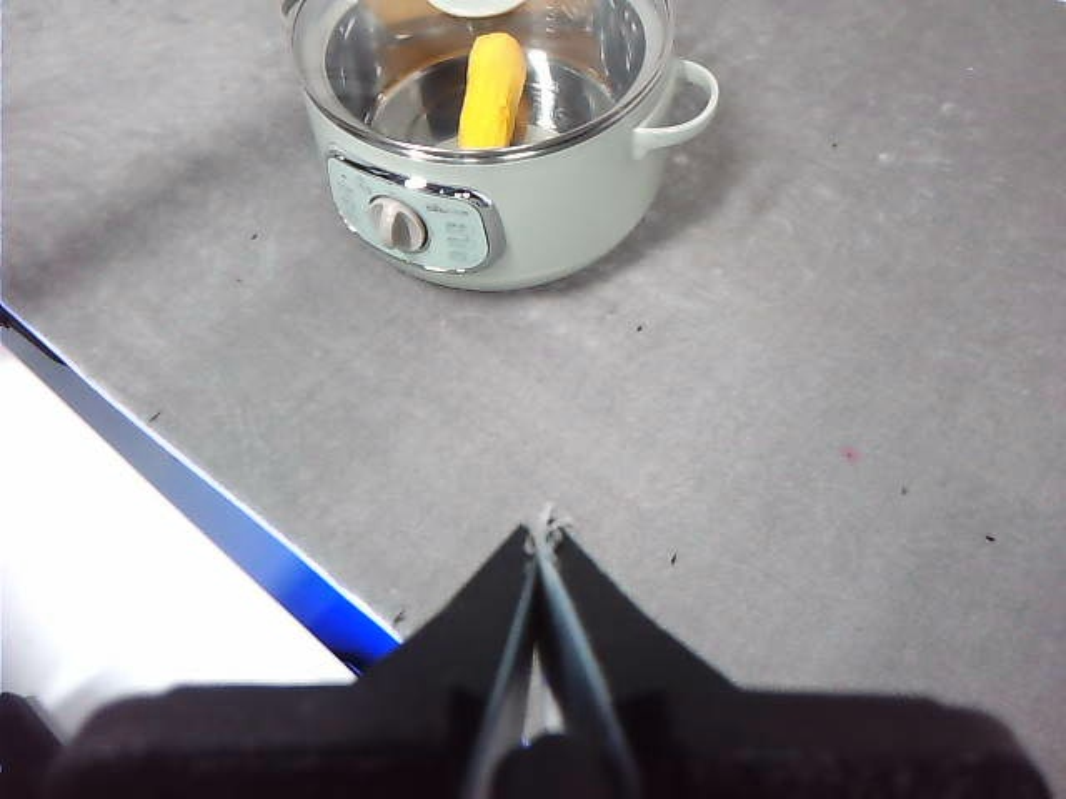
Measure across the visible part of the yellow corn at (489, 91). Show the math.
Actual size ≈ 3.9 cm
Edge pixels: (466, 88), (521, 96)
Size in the image = √((521 − 466)² + (96 − 88)²) = 56 px
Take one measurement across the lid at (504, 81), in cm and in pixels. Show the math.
Actual size ≈ 22.3 cm
Edge pixels: (303, 81), (655, 81)
Size in the image = 655 − 303 = 352 px
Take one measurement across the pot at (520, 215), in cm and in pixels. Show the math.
Actual size ≈ 22.9 cm
Edge pixels: (317, 145), (675, 145)
Size in the image = 675 − 317 = 358 px
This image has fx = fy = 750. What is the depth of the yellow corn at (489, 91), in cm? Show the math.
Distance = focal length × actual size / size in the image = 750 × 3.9 / 56 = 52.2 cm
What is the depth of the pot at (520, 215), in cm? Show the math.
Distance = focal length × actual size / size in the image = 750 × 22.9 / 358 = 48.0 cm
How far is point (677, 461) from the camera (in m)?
0.47
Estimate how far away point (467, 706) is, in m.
0.07
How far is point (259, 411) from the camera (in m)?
0.49
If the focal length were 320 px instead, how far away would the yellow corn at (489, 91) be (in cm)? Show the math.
Distance = focal length × actual size / size in the image = 320 × 3.9 / 56 = 22.3 cm
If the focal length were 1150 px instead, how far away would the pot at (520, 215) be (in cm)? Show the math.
Distance = focal length × actual size / size in the image = 1150 × 22.9 / 358 = 73.6 cm
